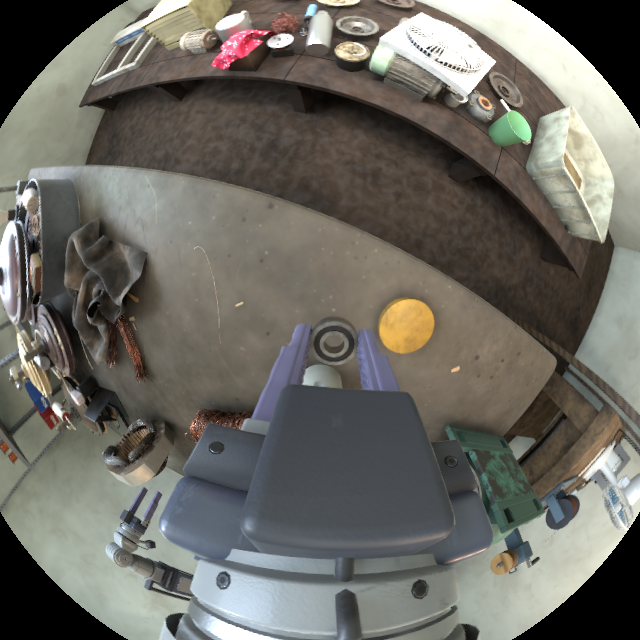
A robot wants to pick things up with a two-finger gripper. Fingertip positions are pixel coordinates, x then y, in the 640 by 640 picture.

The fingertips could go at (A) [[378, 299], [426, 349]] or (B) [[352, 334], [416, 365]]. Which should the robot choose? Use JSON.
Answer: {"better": "A", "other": "slips"}

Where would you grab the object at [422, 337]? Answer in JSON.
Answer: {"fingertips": [[374, 347], [434, 300]]}

